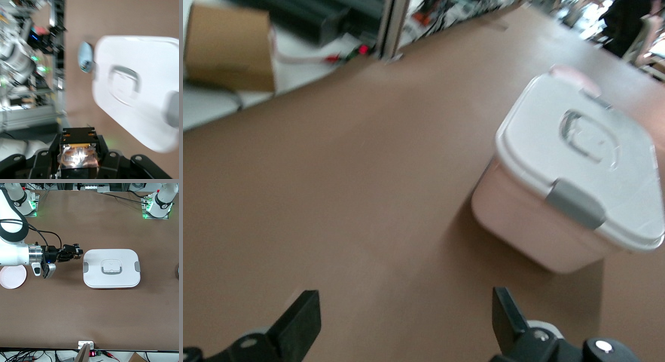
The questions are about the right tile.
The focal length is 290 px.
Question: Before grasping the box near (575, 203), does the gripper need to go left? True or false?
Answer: false

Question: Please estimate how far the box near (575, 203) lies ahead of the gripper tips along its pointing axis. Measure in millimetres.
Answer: 156 millimetres

